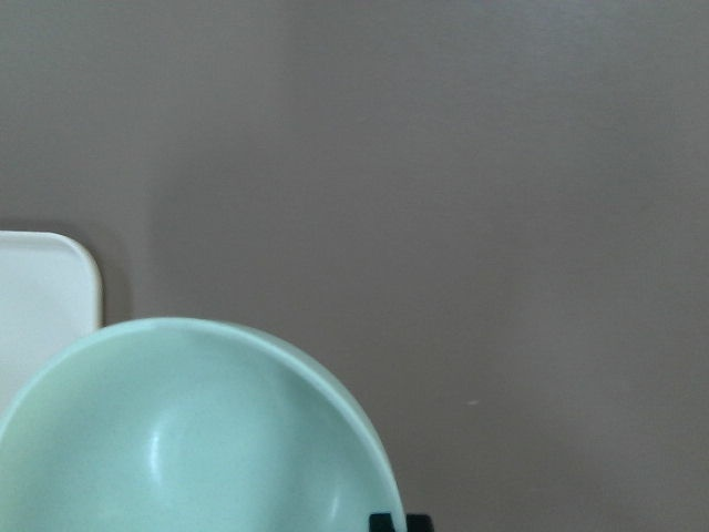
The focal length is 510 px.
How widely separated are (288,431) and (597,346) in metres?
0.168

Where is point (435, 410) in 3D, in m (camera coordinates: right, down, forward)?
(0.045, 0.082, 0.286)

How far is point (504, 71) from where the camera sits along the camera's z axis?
272mm

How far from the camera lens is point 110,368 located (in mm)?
186

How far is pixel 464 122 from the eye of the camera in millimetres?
277

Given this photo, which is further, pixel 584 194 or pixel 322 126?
pixel 322 126

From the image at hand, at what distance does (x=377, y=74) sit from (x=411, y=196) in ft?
0.233

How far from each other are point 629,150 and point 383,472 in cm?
20.0

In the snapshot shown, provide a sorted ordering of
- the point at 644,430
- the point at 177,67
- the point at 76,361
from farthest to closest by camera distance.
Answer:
the point at 177,67, the point at 644,430, the point at 76,361

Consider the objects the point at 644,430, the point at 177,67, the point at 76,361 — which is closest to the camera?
the point at 76,361

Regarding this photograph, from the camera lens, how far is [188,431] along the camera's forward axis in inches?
7.69

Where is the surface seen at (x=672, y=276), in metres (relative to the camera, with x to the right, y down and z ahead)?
(0.160, 0.006, 0.259)

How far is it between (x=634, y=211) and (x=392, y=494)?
0.611 feet

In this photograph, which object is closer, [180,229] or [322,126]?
[322,126]

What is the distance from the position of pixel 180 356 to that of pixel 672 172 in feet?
0.813

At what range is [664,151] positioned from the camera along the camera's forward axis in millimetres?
257

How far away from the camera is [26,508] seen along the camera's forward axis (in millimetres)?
180

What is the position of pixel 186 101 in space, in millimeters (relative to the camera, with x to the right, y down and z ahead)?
(-103, -99, 311)

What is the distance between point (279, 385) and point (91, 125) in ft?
0.760

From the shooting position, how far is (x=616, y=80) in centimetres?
26.1

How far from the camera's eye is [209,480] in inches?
7.69

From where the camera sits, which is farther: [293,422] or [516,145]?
[516,145]

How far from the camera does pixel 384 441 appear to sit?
29.3 cm
